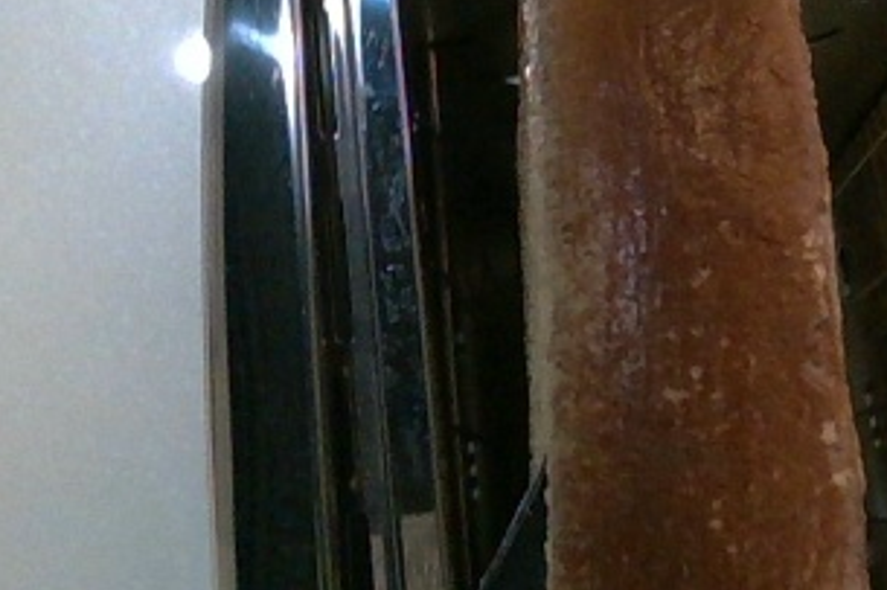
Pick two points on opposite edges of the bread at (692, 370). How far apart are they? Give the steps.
Actual size ≈ 1.9 cm
Edge pixels: (531, 385), (844, 357)
Size in pixels = √((844 − 531)² + (385 − 357)²) = 314 px
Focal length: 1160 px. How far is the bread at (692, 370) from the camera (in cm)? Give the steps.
Distance from the camera = focal length × actual size / size in pixels = 1160 × 1.9 / 314 = 7.0 cm
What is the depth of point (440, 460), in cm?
16.0
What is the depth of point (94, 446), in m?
0.34
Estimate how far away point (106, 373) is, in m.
0.35
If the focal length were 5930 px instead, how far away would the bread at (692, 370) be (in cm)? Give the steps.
Distance from the camera = focal length × actual size / size in pixels = 5930 × 1.9 / 314 = 35.9 cm
